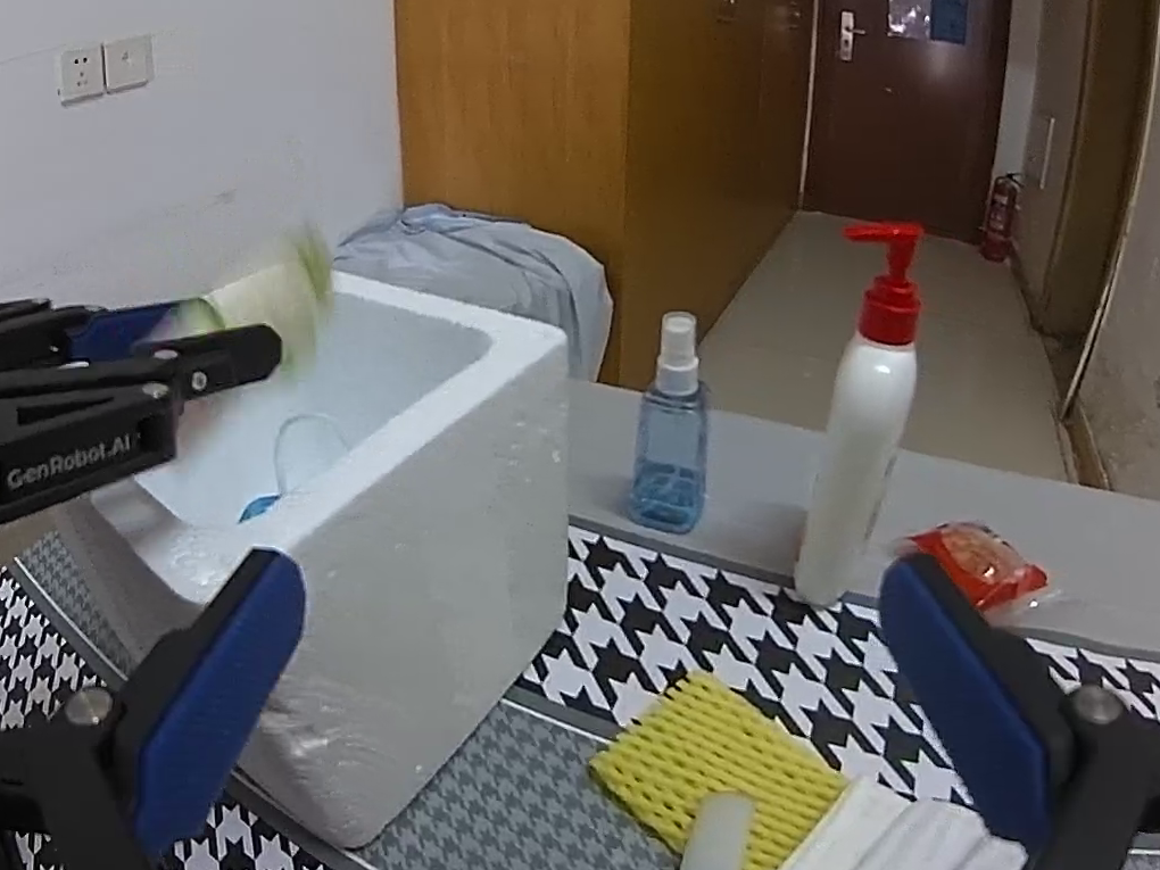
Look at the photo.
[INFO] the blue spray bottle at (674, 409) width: 3.8 centimetres
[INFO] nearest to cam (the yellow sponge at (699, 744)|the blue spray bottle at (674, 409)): The yellow sponge
